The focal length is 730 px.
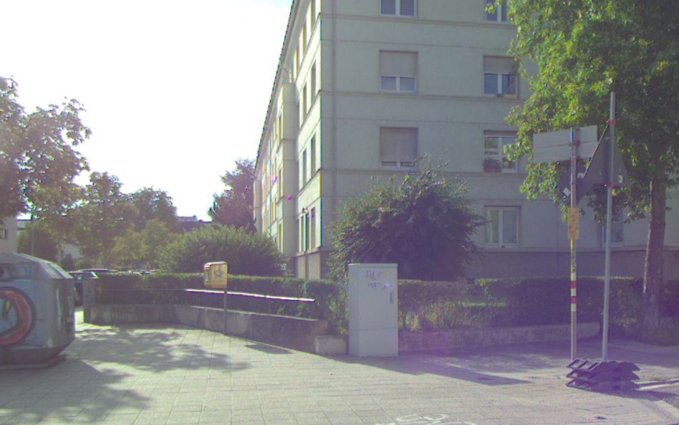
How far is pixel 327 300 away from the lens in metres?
11.8

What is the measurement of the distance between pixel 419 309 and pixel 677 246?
534 inches

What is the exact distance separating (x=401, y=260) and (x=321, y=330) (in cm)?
576

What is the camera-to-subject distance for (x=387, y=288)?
11.8 m

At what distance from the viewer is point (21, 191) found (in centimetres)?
2311

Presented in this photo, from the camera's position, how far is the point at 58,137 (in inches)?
836

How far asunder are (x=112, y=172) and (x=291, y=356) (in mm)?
42826

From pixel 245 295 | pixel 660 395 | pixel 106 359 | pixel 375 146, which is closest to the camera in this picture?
pixel 660 395

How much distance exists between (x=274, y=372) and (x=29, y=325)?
3.82 metres

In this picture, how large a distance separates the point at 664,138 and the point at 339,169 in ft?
51.7

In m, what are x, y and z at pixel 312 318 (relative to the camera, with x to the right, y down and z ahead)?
(-0.43, 1.66, 11.78)

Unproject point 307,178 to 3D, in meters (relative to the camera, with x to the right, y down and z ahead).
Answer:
(-1.42, -1.45, 32.33)

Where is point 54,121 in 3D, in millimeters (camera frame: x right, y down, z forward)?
(-7999, -2431, 20745)

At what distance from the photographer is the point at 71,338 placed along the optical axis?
43.1 ft

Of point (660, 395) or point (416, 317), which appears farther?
point (416, 317)

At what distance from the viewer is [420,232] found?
17198 mm

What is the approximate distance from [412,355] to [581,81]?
528cm

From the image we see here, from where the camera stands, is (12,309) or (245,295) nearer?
(12,309)

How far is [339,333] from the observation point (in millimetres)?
11743

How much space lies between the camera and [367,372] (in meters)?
8.90

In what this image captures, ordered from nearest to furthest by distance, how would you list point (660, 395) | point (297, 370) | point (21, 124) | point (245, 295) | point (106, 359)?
1. point (660, 395)
2. point (297, 370)
3. point (106, 359)
4. point (245, 295)
5. point (21, 124)

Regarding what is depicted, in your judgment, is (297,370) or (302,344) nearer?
(297,370)

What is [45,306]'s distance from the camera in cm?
1044
